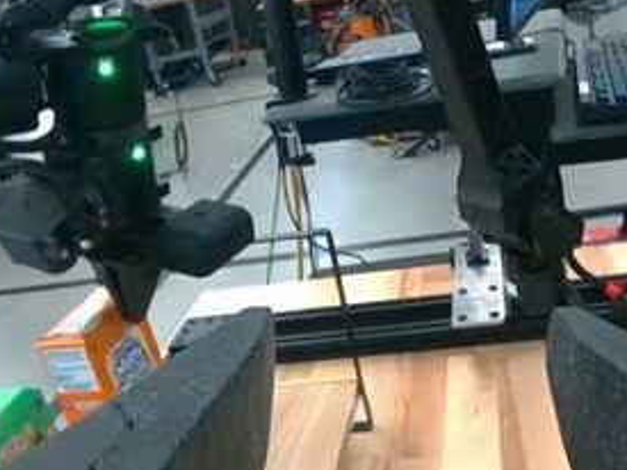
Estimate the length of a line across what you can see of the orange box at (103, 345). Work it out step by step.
Real size: about 6.5 cm
Opposite edges: (52, 382), (131, 325)
Size in the image = sqrt((131 - 52)^2 + (382 - 325)^2) = 97 px
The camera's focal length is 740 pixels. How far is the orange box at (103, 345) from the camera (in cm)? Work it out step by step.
Depth = focal length * real size / size in the image = 740 * 6.5 / 97 = 49.6 cm
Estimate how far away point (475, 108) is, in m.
0.600
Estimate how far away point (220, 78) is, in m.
6.065
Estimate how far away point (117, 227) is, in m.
0.464
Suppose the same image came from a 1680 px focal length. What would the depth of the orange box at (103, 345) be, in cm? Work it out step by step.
Depth = focal length * real size / size in the image = 1680 * 6.5 / 97 = 112.6 cm
